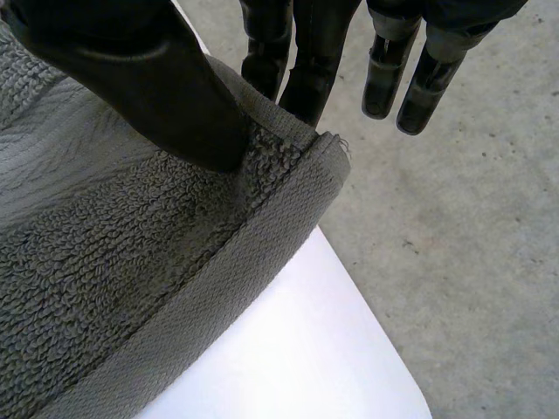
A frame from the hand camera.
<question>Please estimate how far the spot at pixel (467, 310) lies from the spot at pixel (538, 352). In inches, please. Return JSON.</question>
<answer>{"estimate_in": 3.8}</answer>
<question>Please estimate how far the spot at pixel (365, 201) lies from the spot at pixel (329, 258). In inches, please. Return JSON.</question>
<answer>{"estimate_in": 4.3}</answer>
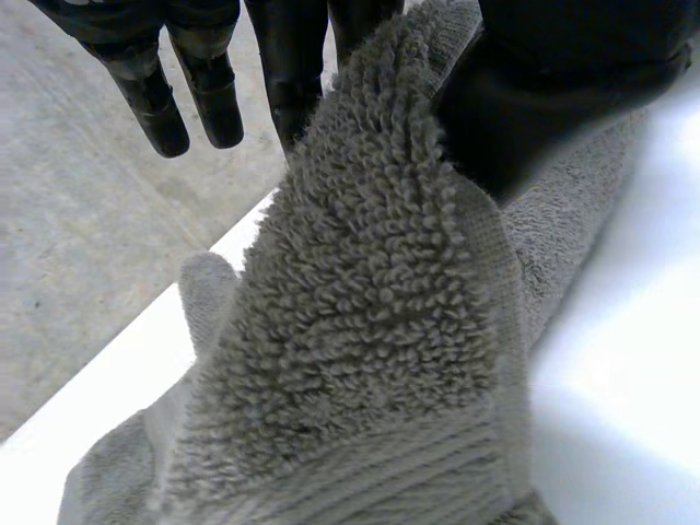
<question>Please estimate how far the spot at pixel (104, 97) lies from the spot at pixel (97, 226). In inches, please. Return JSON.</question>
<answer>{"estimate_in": 7.2}</answer>
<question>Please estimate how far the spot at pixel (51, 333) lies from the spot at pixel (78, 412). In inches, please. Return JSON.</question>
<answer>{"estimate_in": 4.9}</answer>
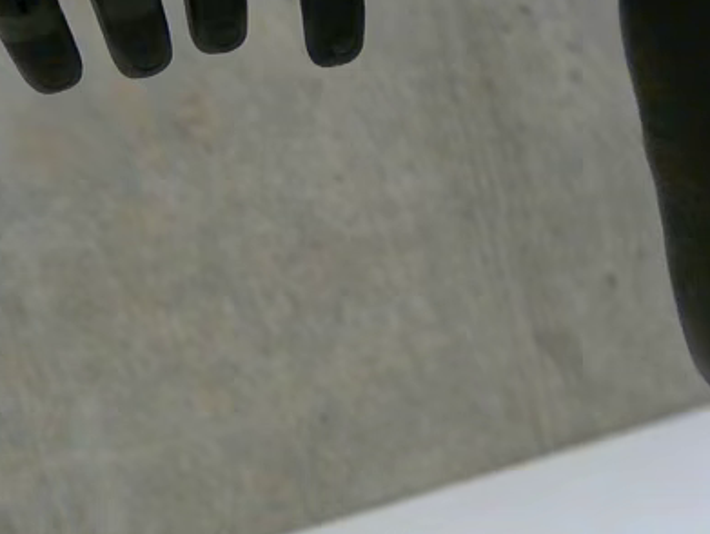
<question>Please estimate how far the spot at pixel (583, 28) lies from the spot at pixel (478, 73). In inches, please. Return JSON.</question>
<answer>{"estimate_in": 4.4}</answer>
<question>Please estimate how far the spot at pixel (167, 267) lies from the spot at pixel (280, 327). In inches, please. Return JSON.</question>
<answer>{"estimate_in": 4.7}</answer>
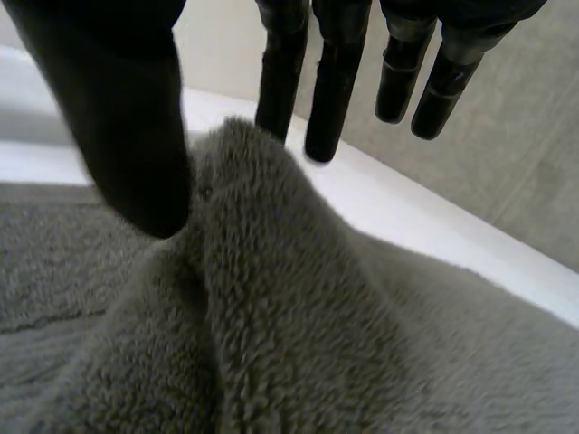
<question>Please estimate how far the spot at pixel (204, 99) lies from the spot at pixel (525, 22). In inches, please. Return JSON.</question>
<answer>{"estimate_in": 21.4}</answer>
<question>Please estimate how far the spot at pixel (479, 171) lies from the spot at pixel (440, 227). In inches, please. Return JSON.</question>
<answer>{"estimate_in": 8.0}</answer>
